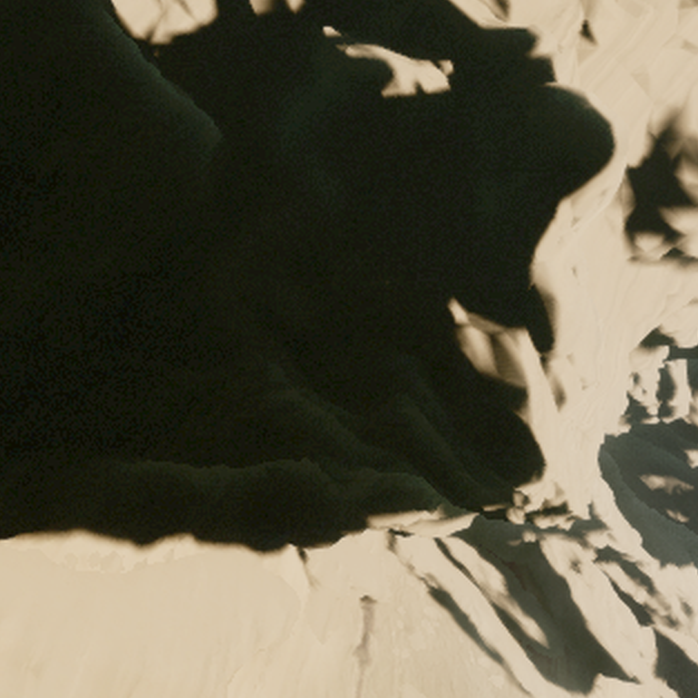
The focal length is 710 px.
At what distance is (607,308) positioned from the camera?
20.0 m

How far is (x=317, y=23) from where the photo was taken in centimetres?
1367

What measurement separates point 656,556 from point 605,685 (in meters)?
12.6

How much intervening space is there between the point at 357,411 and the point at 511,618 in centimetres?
3553

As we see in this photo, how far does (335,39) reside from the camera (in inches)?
501

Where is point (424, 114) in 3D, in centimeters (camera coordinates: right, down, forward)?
(136, -410, 1206)

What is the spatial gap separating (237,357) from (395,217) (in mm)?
4930

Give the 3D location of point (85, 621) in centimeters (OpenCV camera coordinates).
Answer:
(-767, 799, 2293)

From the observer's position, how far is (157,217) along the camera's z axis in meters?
14.6

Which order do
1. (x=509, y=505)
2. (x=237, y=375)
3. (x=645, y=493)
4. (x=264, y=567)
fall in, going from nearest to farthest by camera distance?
(x=509, y=505) < (x=237, y=375) < (x=264, y=567) < (x=645, y=493)

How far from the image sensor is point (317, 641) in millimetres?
33465

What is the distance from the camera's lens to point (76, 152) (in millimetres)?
15250

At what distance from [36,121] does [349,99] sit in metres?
7.18

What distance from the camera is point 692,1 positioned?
58.4ft

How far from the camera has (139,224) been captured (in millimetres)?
14564

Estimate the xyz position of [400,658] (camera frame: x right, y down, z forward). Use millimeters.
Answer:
(2788, 15245, 36756)

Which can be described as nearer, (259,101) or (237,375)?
(259,101)

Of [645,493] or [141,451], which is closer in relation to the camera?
[141,451]

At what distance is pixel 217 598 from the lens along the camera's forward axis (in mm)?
28285

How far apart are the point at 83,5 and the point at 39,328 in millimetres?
7408

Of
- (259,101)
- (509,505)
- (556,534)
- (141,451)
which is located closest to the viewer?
(259,101)

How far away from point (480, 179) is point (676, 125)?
37.7 feet

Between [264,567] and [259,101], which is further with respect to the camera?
[264,567]
